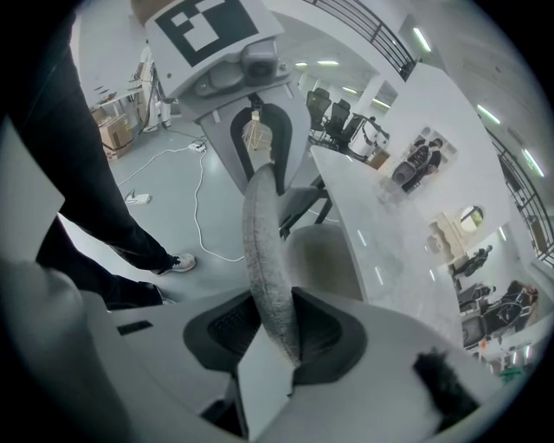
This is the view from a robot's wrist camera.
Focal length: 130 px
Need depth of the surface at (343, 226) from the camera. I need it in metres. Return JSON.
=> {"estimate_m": 0.210}
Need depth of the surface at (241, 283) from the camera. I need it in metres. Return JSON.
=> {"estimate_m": 0.761}
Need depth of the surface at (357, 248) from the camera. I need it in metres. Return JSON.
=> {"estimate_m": 0.185}
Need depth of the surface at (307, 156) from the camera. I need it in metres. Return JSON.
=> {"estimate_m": 2.139}
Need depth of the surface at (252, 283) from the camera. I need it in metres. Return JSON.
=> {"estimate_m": 0.087}
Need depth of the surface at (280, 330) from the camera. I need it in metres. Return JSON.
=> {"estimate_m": 0.073}
